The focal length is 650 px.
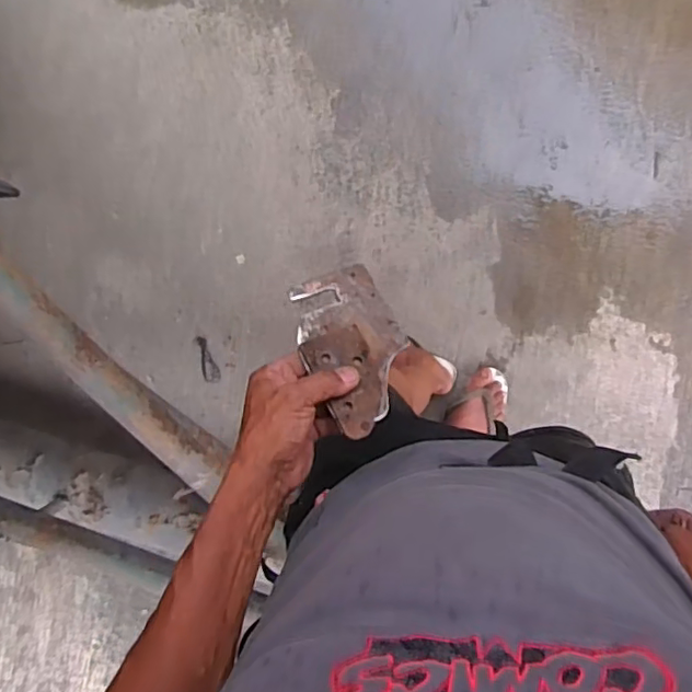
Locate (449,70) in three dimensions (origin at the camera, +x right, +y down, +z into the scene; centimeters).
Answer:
(22.2, -59.2, 139.0)

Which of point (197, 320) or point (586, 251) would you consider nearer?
point (586, 251)

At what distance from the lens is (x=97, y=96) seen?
4.993 feet

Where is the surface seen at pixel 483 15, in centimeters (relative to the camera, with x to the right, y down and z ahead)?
(28.8, -69.2, 135.7)

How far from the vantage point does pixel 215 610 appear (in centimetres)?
46.2

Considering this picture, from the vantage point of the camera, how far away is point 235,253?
1514 millimetres

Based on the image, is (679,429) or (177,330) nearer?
(679,429)

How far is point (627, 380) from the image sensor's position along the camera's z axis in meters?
1.397

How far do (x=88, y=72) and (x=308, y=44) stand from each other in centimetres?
53.4

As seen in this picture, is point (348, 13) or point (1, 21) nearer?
point (348, 13)

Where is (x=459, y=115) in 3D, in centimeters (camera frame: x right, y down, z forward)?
(24.4, -49.5, 139.1)

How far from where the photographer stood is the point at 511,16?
134.7 centimetres

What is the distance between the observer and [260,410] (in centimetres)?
50.8

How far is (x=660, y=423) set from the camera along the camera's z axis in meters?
1.391

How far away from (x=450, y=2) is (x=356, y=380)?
1.139m

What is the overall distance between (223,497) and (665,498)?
1.230m

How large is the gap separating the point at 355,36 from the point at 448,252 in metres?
0.515

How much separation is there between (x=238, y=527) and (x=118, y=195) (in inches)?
48.50

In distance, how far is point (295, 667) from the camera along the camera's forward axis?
274 mm

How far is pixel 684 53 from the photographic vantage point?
1.309m

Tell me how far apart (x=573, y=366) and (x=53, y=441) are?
1162 mm
